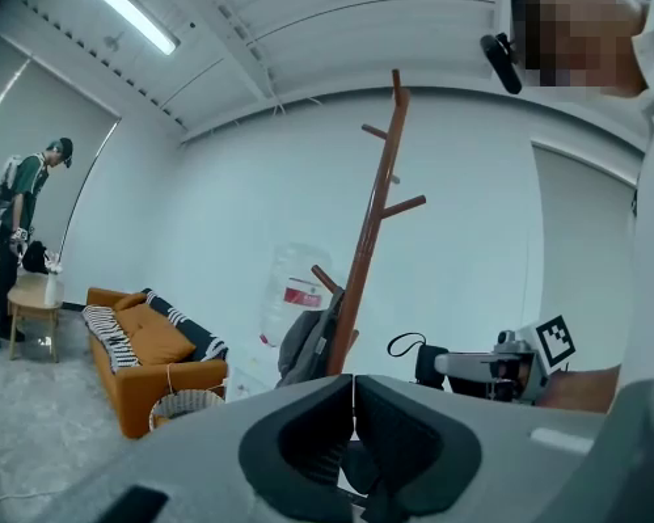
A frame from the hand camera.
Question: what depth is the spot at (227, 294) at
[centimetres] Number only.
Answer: 137.3

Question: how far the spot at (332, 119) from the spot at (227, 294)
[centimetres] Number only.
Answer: 160.6

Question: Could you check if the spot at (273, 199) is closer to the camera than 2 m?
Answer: yes

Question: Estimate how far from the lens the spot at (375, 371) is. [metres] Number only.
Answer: 0.836

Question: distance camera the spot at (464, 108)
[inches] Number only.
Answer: 42.9

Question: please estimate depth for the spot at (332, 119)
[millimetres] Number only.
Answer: 1495

